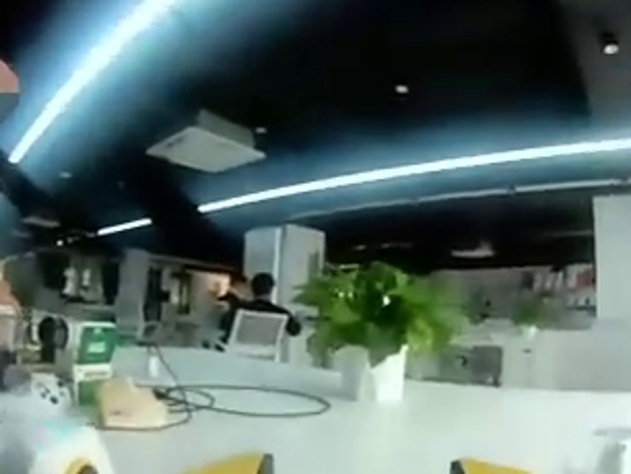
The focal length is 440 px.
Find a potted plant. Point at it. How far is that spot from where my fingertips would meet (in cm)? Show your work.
Where the fingertips would meet: pixel (413, 433), depth ≈ 12.8 cm
Potted plant: pixel (370, 312), depth ≈ 89.9 cm
Ahead = object depth - fingertip depth = 89.9 - 12.8 = 77.1 cm
Right of the fingertips ≈ -2.5 cm
Down from the fingertips ≈ 6.3 cm
Straight-line distance = √(ahead² + right² + down²) = √(77.1² + (-2.5)² + 6.3²) = 77.4 cm
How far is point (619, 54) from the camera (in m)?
2.384
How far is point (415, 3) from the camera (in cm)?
222.4
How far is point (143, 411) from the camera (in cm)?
58.3
